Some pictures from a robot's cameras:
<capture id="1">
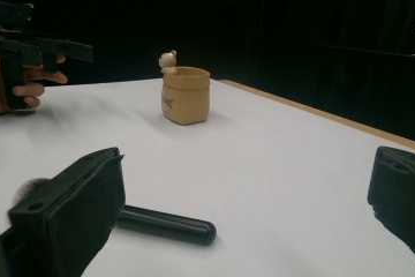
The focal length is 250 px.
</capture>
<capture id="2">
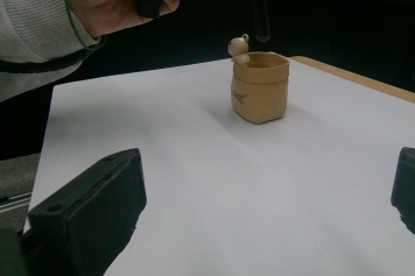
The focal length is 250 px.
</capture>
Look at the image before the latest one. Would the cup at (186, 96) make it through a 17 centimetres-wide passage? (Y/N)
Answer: Y
